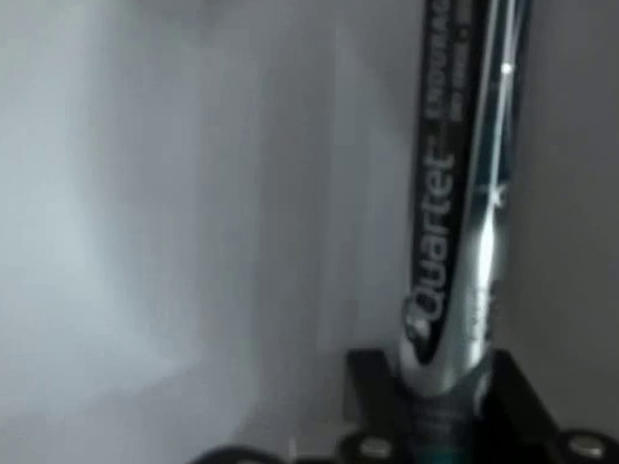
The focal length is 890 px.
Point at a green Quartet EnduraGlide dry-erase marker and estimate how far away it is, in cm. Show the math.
Position in the image: (470, 190)
Edge pixels: (413, 189), (507, 199)
Size in the image = sqrt((507 - 413)**2 + (199 - 189)**2) = 95 px
Physical size ~ 1.5 cm
Distance from the camera = focal length * physical size / size in the image = 890 * 1.5 / 95 = 14.1 cm
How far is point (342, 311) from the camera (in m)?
0.173
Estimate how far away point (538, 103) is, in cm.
15.9
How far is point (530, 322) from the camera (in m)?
0.177
